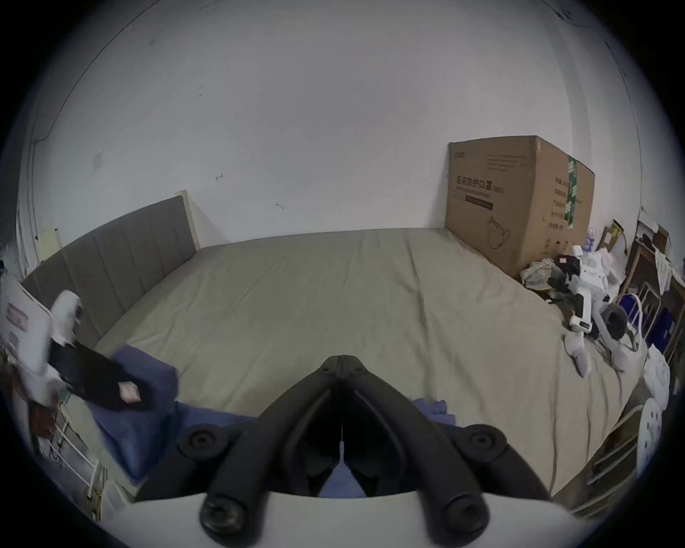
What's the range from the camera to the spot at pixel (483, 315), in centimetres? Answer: 41.2 centimetres.
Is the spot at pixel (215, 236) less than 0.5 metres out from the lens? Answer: No.
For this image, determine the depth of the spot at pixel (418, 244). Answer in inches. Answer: 32.7 inches.
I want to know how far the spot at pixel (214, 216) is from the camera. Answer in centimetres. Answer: 100.3 centimetres.
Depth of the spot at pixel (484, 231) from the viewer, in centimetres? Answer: 70.6 centimetres.
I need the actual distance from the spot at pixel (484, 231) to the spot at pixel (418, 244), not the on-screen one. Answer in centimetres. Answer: 30.1 centimetres.
